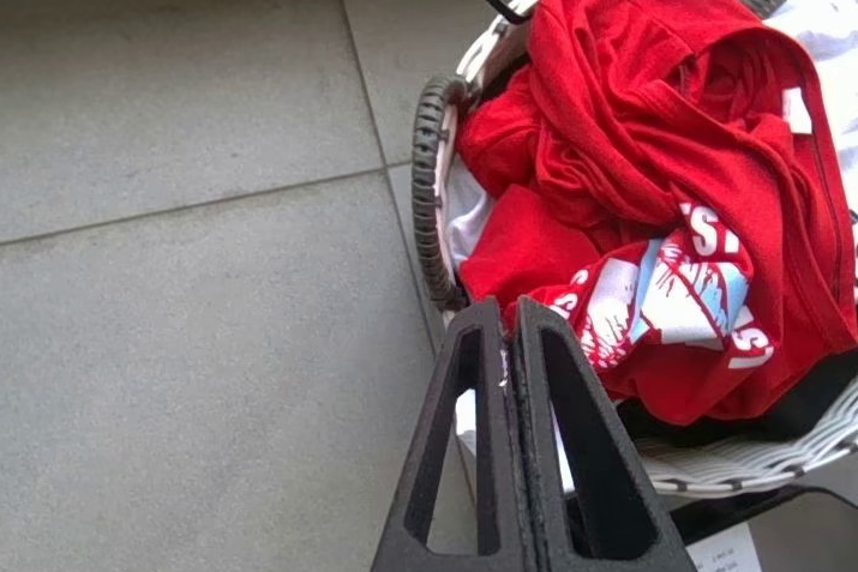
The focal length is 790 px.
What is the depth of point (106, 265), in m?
0.702
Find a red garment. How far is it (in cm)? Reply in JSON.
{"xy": [630, 150], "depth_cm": 42.1}
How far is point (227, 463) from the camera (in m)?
0.726
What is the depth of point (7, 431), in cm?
67.2
